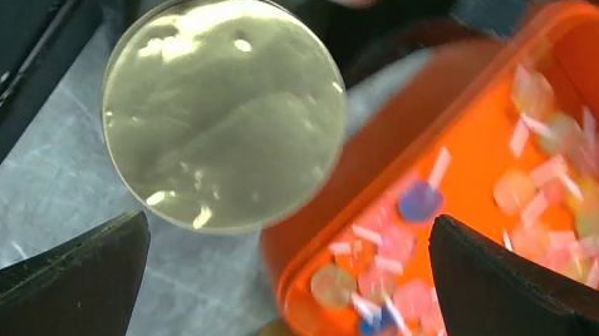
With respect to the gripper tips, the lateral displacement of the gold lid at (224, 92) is 0.021 m to the left.
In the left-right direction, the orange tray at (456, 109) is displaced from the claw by 0.066 m to the right.
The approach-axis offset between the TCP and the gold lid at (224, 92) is 0.041 m.
